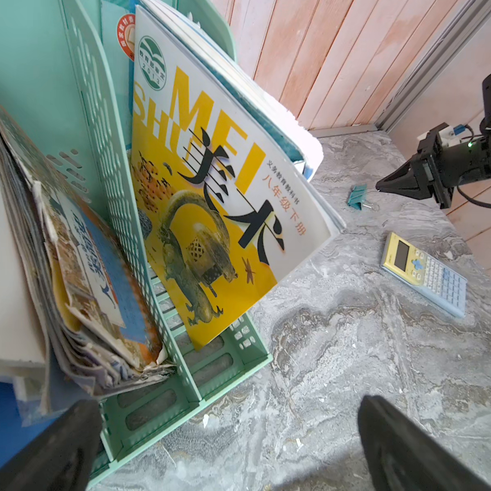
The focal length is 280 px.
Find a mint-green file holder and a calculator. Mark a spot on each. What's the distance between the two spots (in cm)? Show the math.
Mint-green file holder: at (32, 43), depth ≈ 18.6 cm
Calculator: at (409, 263), depth ≈ 48.9 cm
Gap across the image ≈ 47.8 cm
Depth gap = 48.9 - 18.6 = 30.3 cm
Total distance = √(gap across the image² + depth gap²) = √(47.8² + 30.3²) = 56.6 cm
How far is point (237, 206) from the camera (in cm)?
20.5
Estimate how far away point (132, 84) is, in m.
0.222
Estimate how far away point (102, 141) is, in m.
0.223
